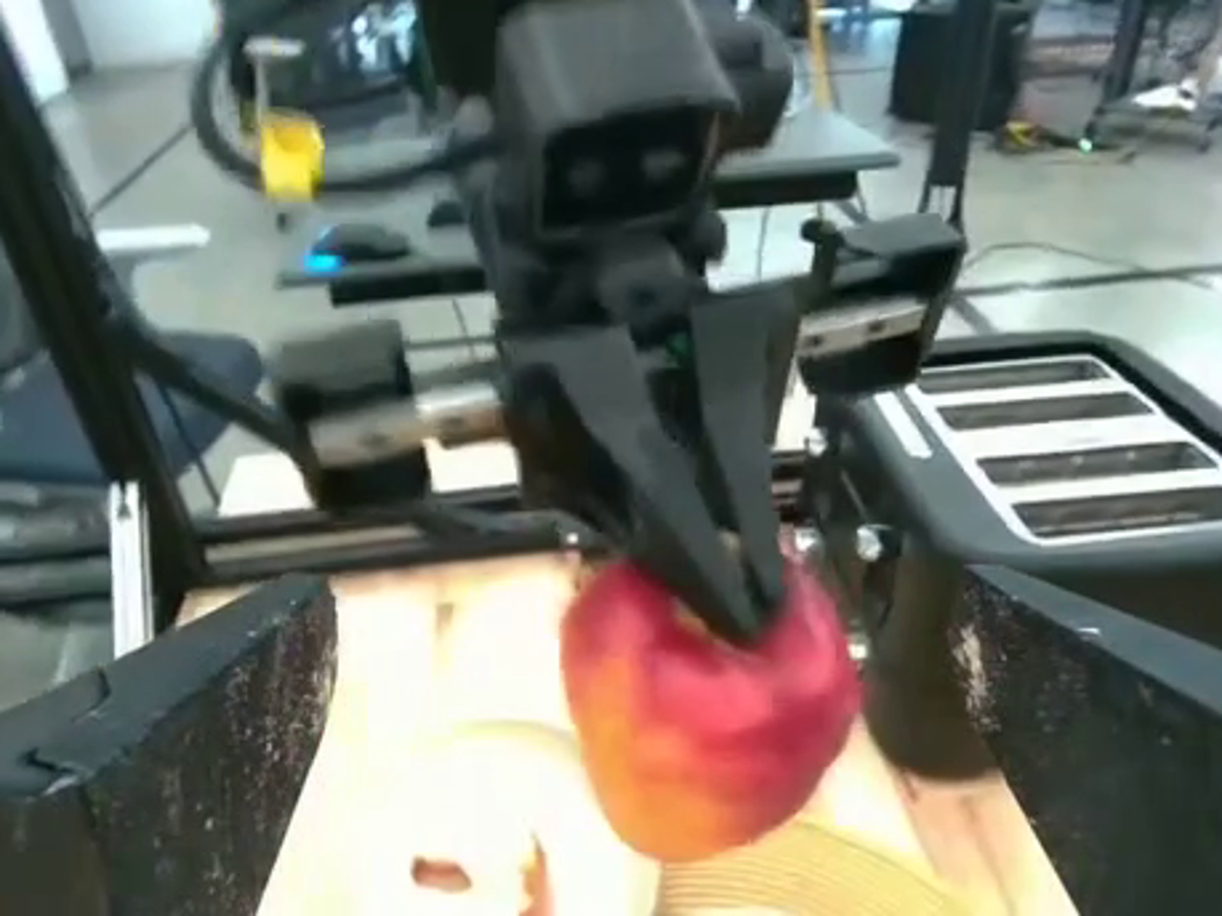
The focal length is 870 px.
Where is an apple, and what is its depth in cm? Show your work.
Location: (714, 690)
Opposite edges: (571, 713), (861, 709)
Span in pixels = sqrt((861 - 571)**2 + (713 - 709)**2) = 290 px
Real span ~ 6.9 cm
Depth = focal length * real span / span in pixels = 870 * 6.9 / 290 = 20.7 cm
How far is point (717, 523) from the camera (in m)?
0.20
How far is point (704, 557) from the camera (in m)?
0.18
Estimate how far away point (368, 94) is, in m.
3.64
